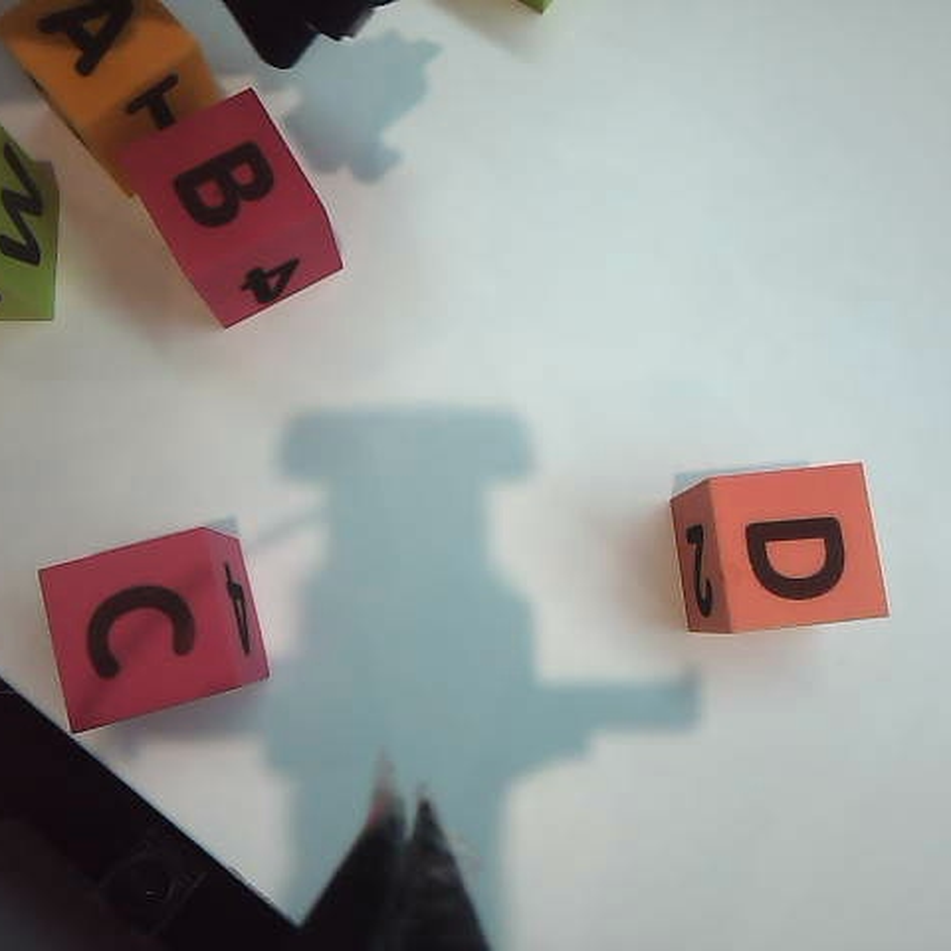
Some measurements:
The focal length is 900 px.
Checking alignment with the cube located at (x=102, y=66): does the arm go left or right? Left, no doubt.
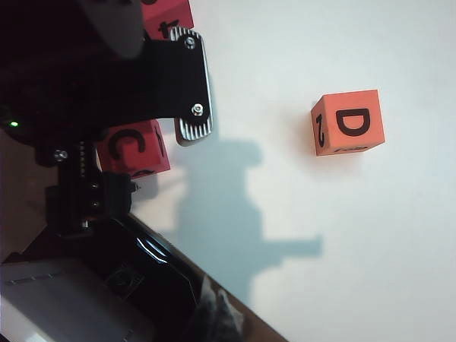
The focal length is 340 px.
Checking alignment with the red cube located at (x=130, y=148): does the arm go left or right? Left, no doubt.
